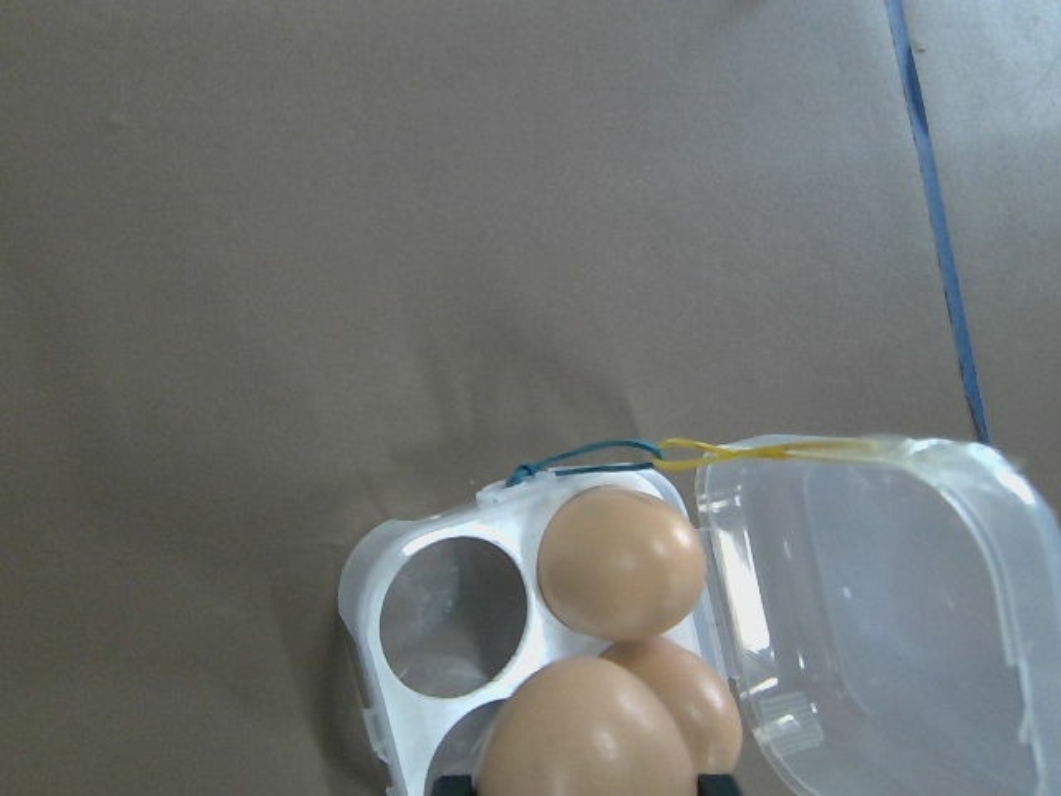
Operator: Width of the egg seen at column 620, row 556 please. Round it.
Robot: 4 cm
